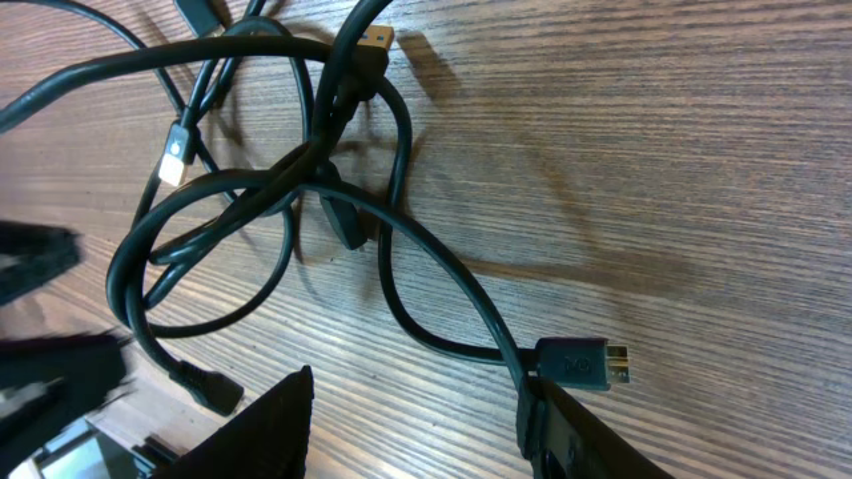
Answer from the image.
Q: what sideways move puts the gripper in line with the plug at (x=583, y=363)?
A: Right 4.7 centimetres
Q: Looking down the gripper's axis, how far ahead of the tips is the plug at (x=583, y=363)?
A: 2.7 centimetres
